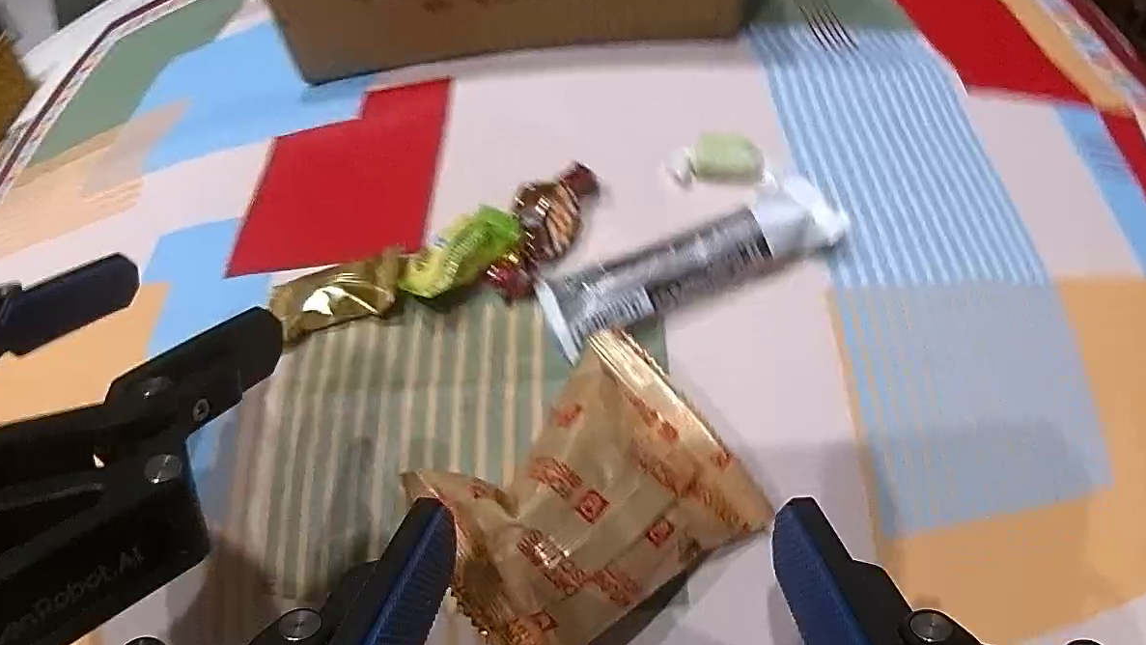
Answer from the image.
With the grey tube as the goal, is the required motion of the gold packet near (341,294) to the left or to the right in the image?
Right.
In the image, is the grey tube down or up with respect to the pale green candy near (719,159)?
Down.
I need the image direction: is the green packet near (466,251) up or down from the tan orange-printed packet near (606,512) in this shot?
Up.
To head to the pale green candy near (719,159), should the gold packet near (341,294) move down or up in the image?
Up.
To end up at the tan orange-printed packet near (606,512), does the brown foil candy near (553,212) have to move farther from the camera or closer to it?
Closer.
